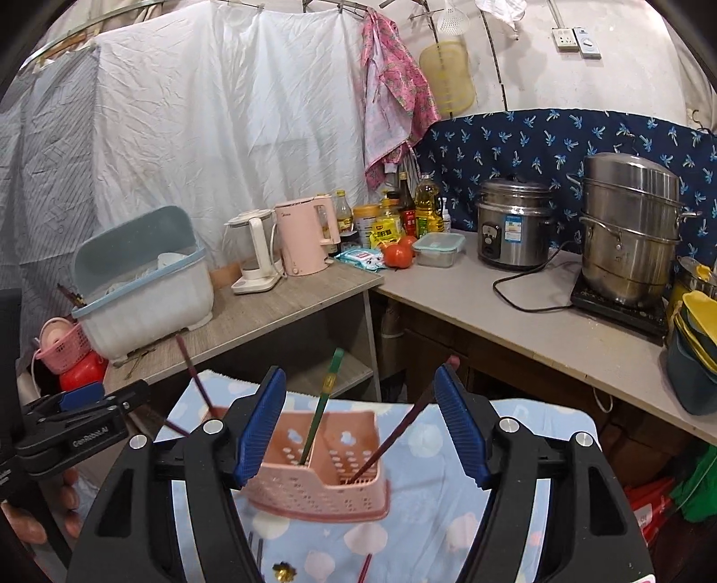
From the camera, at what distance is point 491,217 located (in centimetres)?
71.8

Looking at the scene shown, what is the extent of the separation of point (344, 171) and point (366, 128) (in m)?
0.225

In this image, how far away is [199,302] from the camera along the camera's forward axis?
602 millimetres

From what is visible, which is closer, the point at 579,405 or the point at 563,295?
the point at 579,405

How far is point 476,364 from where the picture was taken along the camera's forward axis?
2.277 ft

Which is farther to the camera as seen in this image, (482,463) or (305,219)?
(305,219)

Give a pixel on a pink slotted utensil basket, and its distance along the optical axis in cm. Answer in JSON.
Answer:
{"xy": [314, 480], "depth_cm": 20.4}

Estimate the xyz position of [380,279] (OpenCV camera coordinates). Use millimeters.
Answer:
(56, -61, 769)

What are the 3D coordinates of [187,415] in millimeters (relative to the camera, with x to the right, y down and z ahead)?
(-326, 213, 416)

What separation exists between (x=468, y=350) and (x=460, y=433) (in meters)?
0.667

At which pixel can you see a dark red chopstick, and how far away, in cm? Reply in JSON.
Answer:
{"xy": [403, 426], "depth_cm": 20.6}

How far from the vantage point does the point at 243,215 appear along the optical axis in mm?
760

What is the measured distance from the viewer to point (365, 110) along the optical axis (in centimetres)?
99.2

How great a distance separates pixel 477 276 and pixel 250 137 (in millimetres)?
875

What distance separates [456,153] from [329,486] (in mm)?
1228

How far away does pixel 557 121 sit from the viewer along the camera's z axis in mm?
606

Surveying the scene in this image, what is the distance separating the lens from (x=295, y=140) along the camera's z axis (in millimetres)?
891

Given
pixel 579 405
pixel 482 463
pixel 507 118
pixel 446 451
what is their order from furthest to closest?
pixel 507 118
pixel 579 405
pixel 446 451
pixel 482 463

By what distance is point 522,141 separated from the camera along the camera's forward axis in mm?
757

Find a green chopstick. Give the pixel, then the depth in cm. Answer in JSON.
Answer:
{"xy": [322, 403], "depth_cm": 23.9}

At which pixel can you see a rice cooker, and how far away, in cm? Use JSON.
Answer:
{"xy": [511, 224], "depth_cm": 68.0}
